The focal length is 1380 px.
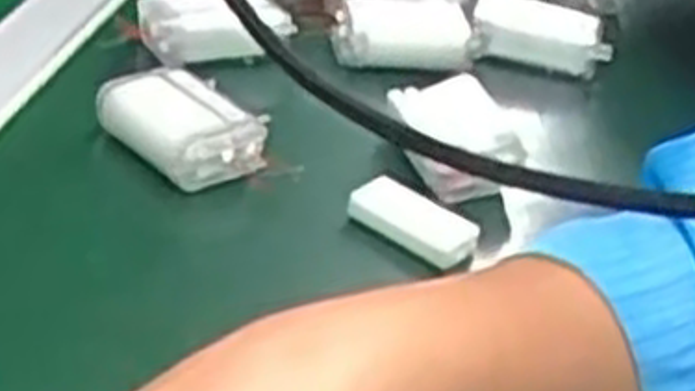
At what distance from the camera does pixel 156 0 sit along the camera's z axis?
606 mm

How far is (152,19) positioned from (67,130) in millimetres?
86

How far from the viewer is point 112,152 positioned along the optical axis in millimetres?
527

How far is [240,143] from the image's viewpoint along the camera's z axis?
514mm

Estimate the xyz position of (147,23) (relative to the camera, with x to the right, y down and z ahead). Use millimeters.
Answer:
(-88, -76, 605)

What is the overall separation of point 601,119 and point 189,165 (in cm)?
22.0

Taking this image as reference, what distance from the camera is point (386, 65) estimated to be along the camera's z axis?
0.631 meters

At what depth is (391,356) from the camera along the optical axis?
27.9 centimetres

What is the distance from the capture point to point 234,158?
51.3 cm

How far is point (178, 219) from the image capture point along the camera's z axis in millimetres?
495

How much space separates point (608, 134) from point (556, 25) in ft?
0.207

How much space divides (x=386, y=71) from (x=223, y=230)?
0.163m

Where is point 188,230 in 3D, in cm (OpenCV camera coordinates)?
(-5.7, 1.2, 49.1)

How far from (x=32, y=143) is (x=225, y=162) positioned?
7.7 centimetres

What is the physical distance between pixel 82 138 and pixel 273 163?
79mm

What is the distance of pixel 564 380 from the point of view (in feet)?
1.017

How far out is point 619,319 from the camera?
0.326m

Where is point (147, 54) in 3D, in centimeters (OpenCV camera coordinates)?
(-8.6, -6.1, 59.1)
